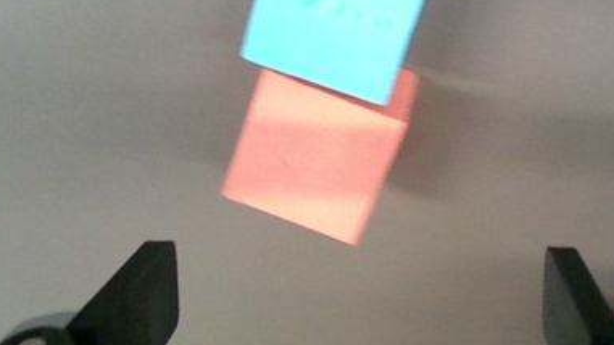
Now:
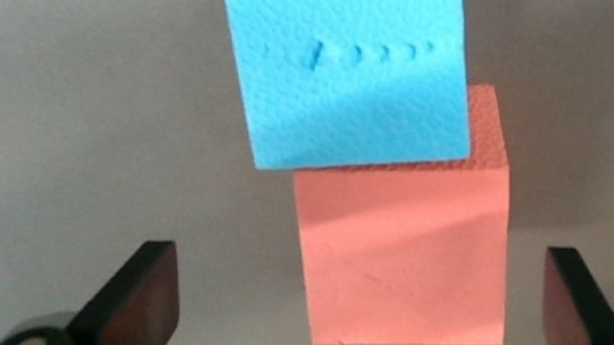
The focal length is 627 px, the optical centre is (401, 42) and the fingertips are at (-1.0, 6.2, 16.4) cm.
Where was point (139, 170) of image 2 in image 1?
[135, 32]
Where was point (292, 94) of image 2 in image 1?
[289, 17]
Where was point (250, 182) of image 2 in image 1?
[218, 73]
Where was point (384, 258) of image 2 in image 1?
[299, 152]
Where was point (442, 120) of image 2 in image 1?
[377, 74]
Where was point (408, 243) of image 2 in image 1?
[320, 148]
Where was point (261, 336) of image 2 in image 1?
[170, 193]
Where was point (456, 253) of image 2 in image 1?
[348, 169]
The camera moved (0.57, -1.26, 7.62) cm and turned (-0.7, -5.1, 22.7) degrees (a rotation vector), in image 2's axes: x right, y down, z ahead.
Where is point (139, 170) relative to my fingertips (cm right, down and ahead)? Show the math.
Match in image 1: (135, 32)
Lens distortion: small
Corrected for the turn = (135, 32) rotated by (0.7, 5.1, -22.7) degrees = (212, 114)
Disparity in x = 212 - 139 = 73 px
Pixels from centre = 212 - 401 = -189 px
Depth = (focal length · move right - pixels from centre · move ahead) / disparity = (627 · 0.57 - (-189) · 7.62) / 73 = (357.39 - (-1440.18)) / 73 = 1797.57 / 73 = 24.6 cm
Right of the camera = (x - centre x) · depth / focal length = (139 - 401) · 24.6 / 627 = -10.3 cm
Down from the camera = (y - centre y) · depth / focal length = (170 - 42) · 24.6 / 627 = 5.0 cm
From the fingertips = (right, down, depth) - fingertips = (-10.3, 5.0, 24.6) - (-1.0, 6.2, 16.4) = (-9.3, -1.2, 8.2) cm
Between the fingers? no
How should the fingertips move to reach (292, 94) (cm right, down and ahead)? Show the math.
Match in image 1: (289, 17)
Lens distortion: small
Corrected for the turn = (289, 17) rotated by (0.7, 5.1, -22.7) degrees = (342, 44)
Disparity in x = 342 - 292 = 50 px
Pixels from centre = 342 - 401 = -59 px
Depth = (focal length · move right - pixels from centre · move ahead) / disparity = (627 · 0.57 - (-59) · 7.62) / 50 = (357.39 - (-449.58)) / 50 = 806.97 / 50 = 16.1 cm
Right of the camera = (x - centre x) · depth / focal length = (292 - 401) · 16.1 / 627 = -2.8 cm
Down from the camera = (y - centre y) · depth / focal length = (94 - 42) · 16.1 / 627 = 1.3 cm
From the fingertips = (right, down, depth) - fingertips = (-2.8, 1.3, 16.1) - (-1.0, 6.2, 16.4) = (-1.8, -4.9, -0.3) cm
Between the fingers? no
